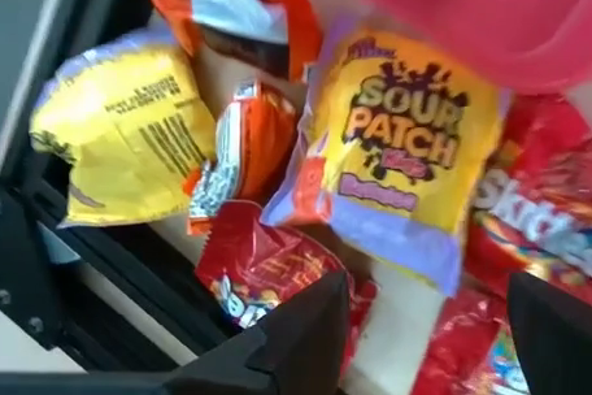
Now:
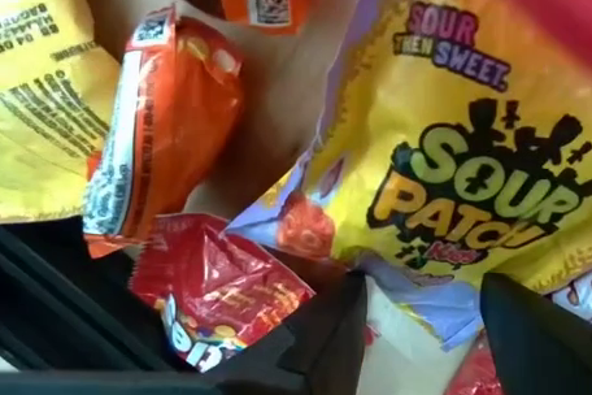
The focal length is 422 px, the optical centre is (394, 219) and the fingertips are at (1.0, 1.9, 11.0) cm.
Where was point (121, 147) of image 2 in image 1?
[232, 156]
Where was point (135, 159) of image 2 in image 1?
[241, 162]
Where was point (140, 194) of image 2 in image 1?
[242, 183]
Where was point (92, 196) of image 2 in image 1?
[213, 187]
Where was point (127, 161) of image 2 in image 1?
[237, 164]
